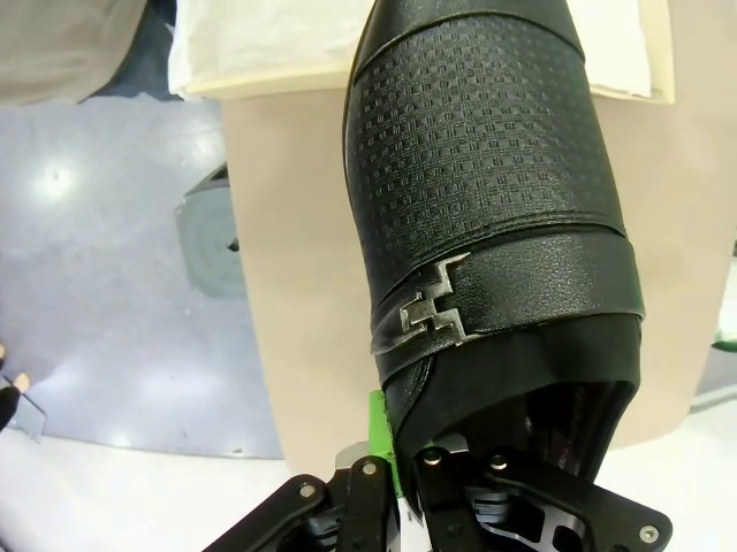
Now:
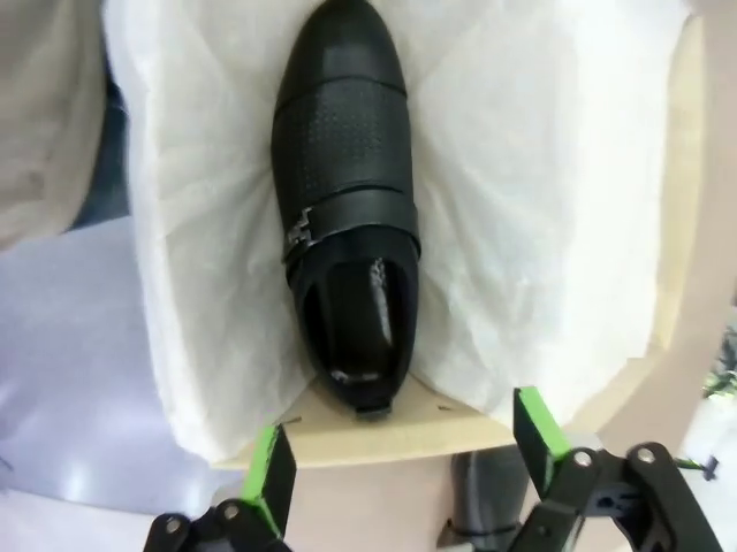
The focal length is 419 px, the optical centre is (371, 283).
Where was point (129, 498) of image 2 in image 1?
[164, 435]
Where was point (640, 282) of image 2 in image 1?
[618, 15]
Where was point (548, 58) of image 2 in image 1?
out of view
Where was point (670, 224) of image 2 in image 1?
out of view
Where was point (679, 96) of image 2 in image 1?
out of view
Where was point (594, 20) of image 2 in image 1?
out of view
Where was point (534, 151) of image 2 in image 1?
out of view
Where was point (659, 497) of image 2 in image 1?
on the gripper
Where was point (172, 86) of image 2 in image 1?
out of view
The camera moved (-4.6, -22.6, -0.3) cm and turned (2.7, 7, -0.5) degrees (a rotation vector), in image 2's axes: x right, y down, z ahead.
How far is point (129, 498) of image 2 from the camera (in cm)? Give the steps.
Same point in image 1: (164, 435)
Lens distortion: too large to triangulate
Depth by eye: about 153.4 cm
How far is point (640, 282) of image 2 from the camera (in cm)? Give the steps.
Same point in image 1: (618, 15)
Lens distortion: too large to triangulate
Depth by eye: about 31.3 cm
